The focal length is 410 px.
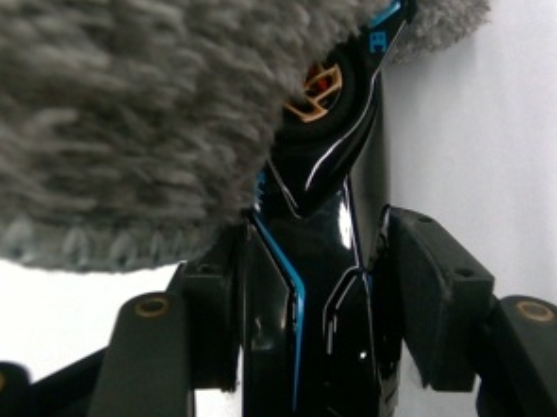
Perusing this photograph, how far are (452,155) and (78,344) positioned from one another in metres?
0.138

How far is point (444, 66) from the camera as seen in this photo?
0.148m

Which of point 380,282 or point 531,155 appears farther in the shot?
point 531,155

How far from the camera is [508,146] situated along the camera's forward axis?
13.9cm

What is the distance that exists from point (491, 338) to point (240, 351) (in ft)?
0.143

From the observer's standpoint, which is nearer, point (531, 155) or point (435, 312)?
point (435, 312)

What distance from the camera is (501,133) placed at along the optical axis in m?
0.141

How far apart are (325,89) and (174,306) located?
4.8cm

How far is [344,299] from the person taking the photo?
0.077 m

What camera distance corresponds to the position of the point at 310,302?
0.253 ft

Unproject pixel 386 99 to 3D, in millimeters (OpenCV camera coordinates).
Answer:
(38, -39, 146)

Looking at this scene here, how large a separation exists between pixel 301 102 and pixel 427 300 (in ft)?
0.141

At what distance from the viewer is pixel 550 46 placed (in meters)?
0.148

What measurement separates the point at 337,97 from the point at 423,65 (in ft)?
0.285

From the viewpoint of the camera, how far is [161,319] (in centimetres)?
6.4

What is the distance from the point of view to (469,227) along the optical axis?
134mm

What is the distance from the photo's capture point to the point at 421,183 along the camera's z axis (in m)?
0.138

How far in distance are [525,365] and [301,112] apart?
0.054m

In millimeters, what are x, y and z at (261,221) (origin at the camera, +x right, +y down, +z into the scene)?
(-3, 3, 79)

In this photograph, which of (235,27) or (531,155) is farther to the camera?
(531,155)

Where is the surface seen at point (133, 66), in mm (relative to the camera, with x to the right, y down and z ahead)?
(-17, -17, 49)
